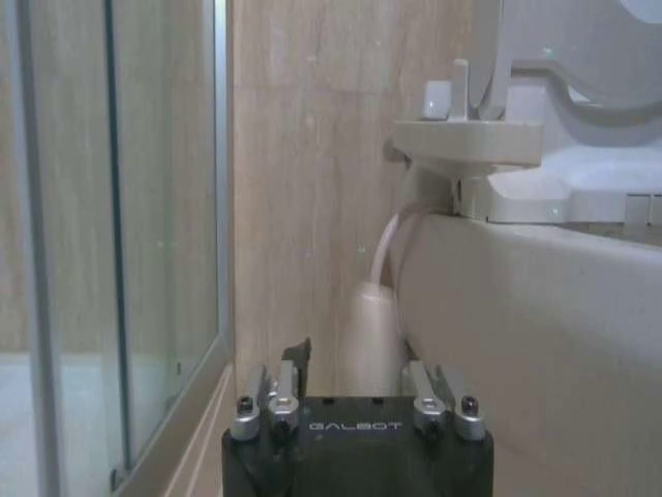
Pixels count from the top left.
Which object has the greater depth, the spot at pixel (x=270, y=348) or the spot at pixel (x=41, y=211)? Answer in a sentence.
Between the spot at pixel (x=270, y=348) and the spot at pixel (x=41, y=211), the object deeper in the scene is the spot at pixel (x=270, y=348).
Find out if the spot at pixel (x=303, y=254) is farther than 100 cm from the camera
no
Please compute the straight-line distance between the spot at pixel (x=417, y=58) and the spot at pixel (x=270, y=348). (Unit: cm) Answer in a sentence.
The distance separating the spot at pixel (x=417, y=58) and the spot at pixel (x=270, y=348) is roughly 53 cm.
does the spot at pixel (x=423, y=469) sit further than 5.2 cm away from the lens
yes
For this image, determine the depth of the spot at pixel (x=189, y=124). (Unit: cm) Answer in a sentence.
The photo places the spot at pixel (x=189, y=124) at a depth of 53 cm.
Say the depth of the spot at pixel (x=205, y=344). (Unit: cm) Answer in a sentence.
The spot at pixel (x=205, y=344) is at a depth of 56 cm.
